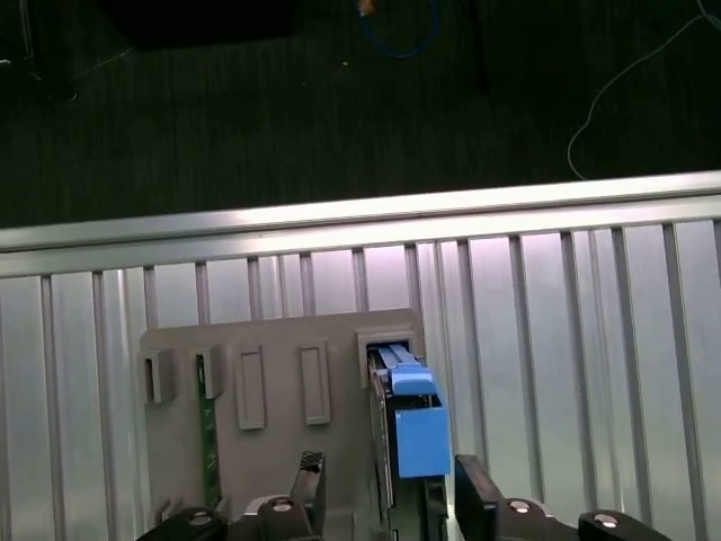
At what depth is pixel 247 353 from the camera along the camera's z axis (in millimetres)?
315

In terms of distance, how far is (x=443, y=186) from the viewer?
1.104 meters

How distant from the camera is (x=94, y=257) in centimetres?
33.2

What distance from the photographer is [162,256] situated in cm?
33.3

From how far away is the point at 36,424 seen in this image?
32.8cm

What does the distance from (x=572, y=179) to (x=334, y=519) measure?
105.3 cm

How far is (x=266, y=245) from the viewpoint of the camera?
0.334 meters

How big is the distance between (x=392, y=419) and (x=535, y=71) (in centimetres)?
119.5

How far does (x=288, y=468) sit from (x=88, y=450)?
0.496 ft

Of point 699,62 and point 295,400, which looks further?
point 699,62

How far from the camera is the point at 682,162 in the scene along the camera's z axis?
112.1cm

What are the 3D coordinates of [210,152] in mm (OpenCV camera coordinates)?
(-378, -309, 1113)

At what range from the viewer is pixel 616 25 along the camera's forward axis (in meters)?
1.147

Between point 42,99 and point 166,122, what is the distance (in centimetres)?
32.7

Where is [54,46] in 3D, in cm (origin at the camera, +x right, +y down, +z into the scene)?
(-77.7, -58.1, 111.8)

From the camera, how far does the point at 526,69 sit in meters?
1.129

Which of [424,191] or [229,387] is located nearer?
[229,387]

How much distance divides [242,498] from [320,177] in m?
0.883

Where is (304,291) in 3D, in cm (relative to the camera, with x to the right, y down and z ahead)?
(-4.2, 1.1, 33.4)

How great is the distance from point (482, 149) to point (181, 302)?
956 mm

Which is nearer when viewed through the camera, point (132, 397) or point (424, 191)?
point (132, 397)
